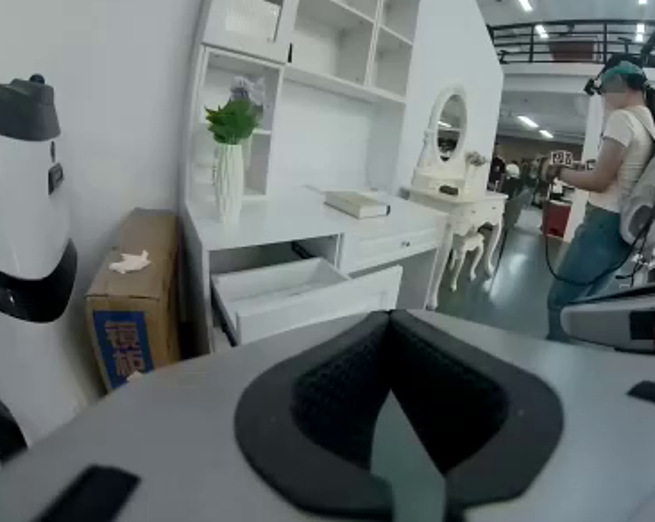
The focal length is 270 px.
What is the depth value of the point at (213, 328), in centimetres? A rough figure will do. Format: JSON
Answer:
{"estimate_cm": 73}
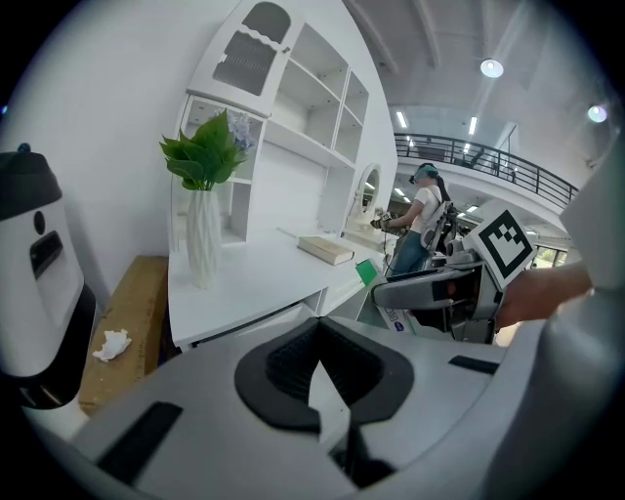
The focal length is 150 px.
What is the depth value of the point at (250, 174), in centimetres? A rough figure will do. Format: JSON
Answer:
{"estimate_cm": 49}
